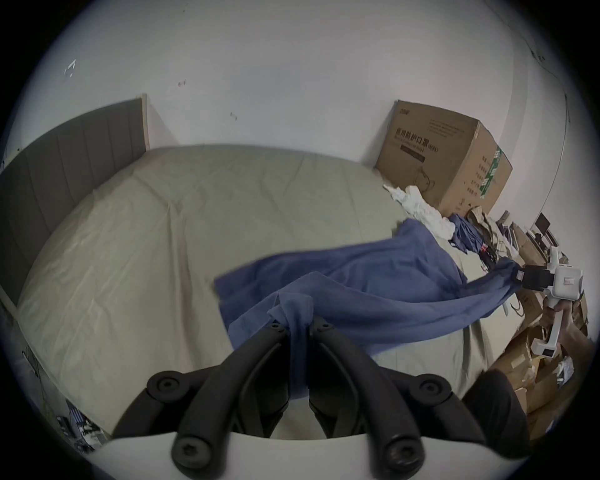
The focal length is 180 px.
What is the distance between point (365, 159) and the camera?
3.404 feet

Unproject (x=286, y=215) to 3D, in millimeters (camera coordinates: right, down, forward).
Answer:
(-34, -60, 422)

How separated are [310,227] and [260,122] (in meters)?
0.795

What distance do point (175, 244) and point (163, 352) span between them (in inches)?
8.10

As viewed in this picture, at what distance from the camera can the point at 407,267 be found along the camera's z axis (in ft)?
1.120

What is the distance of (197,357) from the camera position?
16.8cm

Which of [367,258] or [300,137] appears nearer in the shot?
[367,258]

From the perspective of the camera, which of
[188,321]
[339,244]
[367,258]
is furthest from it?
[339,244]

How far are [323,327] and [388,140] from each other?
118.1cm

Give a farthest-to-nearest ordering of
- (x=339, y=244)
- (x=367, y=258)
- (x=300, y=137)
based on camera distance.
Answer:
(x=300, y=137)
(x=339, y=244)
(x=367, y=258)

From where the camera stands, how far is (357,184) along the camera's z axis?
696 mm

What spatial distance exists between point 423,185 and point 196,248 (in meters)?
0.884

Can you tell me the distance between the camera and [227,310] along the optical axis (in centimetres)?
22.6

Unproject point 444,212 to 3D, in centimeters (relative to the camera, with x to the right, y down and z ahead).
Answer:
(62.9, -12.4, 60.0)

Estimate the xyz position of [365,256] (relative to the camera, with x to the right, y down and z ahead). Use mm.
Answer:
(133, 33, 346)

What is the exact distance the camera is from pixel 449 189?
0.526m

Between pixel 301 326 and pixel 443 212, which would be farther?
pixel 443 212

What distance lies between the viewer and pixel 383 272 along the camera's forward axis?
12.84 inches

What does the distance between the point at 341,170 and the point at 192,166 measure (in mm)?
654

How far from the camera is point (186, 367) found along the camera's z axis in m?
0.154

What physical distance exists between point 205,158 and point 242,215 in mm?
483

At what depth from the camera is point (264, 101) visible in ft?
2.450

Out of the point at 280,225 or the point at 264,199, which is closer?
the point at 280,225
